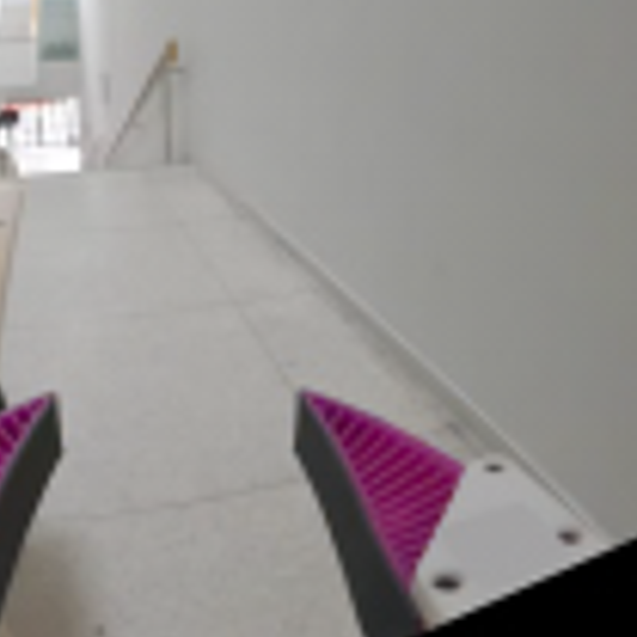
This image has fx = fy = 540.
plain white wall pixel:
(x=505, y=9)
point-to-point distance pixel (x=52, y=523)–pixel (x=64, y=217) (cm):
238
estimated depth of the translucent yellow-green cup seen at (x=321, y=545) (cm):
translucent yellow-green cup not visible
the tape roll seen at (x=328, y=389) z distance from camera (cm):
not in this picture
